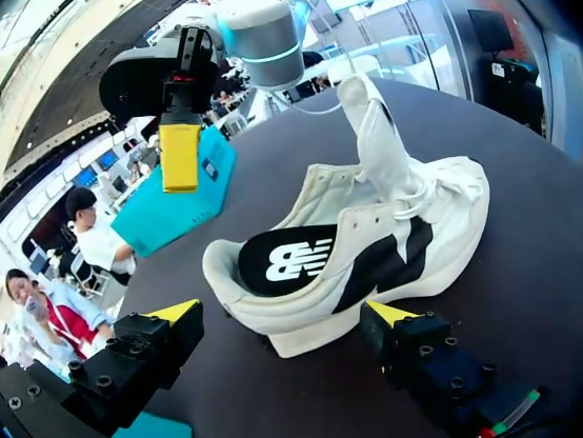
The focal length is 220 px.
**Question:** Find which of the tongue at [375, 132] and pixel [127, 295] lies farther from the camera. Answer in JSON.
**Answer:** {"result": "pixel [127, 295]"}

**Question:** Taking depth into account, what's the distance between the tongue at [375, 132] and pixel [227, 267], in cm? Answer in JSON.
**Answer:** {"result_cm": 13.2}

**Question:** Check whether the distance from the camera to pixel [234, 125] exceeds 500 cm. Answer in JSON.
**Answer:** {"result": false}

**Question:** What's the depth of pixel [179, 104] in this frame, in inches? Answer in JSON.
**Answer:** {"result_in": 4.9}

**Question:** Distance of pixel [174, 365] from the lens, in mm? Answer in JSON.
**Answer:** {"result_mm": 64}

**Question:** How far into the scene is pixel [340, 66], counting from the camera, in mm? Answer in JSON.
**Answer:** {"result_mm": 1441}

